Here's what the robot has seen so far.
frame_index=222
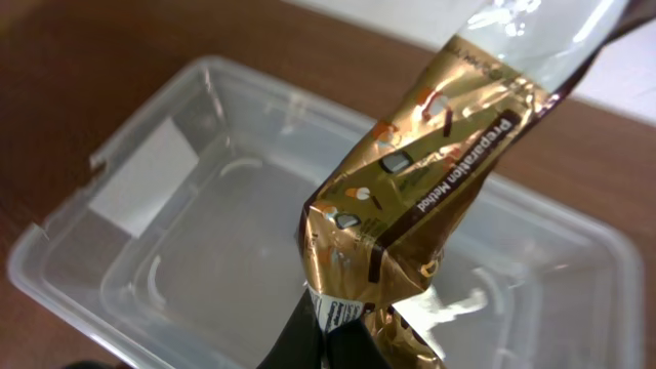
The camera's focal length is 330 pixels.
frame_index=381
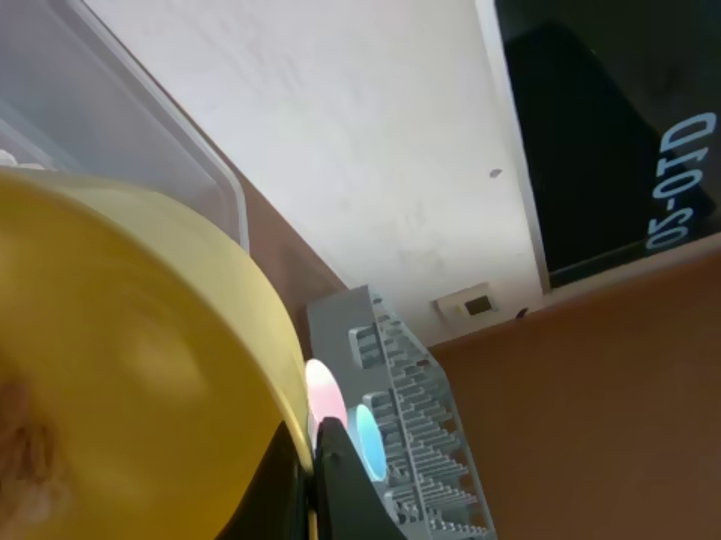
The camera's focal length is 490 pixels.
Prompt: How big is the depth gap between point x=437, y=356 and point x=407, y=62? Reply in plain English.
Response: Approximately 65.4 cm.

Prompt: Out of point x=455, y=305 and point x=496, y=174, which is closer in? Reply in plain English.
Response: Point x=496, y=174 sits closer.

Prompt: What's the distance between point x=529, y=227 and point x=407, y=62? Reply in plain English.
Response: They're about 46.4 cm apart.

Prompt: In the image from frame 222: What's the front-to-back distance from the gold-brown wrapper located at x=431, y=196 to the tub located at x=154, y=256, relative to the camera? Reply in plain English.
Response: Close to 21.3 cm.

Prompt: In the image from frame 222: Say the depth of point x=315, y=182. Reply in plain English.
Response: It's 32.3 cm away.

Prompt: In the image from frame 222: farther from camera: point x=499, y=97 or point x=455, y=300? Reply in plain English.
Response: Point x=455, y=300.

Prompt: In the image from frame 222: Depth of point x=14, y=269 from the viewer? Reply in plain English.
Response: Roughly 17.5 cm.

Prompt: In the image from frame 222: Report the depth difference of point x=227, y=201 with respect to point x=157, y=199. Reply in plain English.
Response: Point x=227, y=201 is farther by 4.3 cm.

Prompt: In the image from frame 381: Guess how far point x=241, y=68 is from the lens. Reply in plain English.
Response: Its depth is about 56.6 cm.

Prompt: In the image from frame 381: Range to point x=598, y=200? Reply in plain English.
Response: Roughly 94.9 cm.

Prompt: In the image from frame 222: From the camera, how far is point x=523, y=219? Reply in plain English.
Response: 22.7 cm or so.

